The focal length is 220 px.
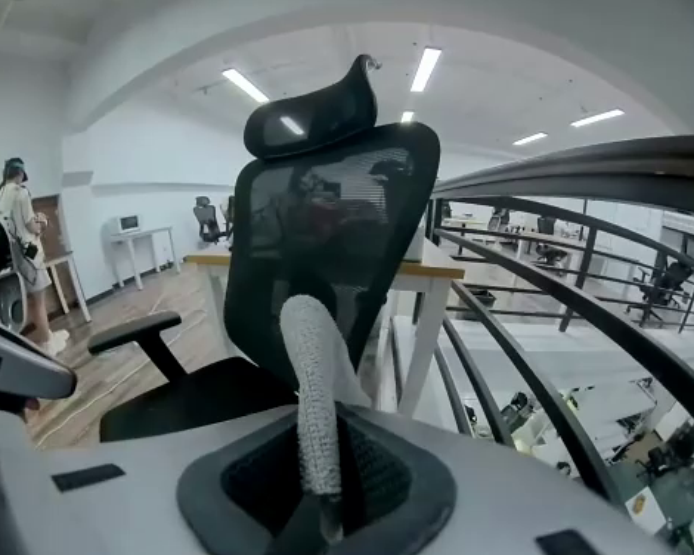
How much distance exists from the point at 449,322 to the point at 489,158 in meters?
5.571

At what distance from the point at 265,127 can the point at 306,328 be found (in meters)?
0.534

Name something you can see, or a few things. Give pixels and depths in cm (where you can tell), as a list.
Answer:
- grey textured cloth (315, 388)
- tabletop (205, 259): 59.8 cm

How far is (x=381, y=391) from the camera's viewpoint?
1107 millimetres

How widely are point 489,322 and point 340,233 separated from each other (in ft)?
1.631

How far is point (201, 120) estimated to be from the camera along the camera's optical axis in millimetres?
3296

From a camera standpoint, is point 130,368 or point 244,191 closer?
point 244,191

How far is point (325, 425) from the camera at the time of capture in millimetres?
75

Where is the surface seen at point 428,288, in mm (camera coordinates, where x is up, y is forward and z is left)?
(-26, 545, -205)

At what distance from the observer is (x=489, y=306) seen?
5.196 ft

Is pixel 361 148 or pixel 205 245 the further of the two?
pixel 205 245

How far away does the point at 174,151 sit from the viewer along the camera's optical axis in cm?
289.3

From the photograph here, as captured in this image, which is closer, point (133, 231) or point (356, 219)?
point (356, 219)

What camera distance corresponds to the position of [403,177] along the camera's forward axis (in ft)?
0.957

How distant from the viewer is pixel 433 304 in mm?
560

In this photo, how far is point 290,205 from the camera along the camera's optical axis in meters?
0.425

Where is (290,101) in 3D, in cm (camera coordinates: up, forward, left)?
(41.4, 44.0, 12.3)

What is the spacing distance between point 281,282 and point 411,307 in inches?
57.19
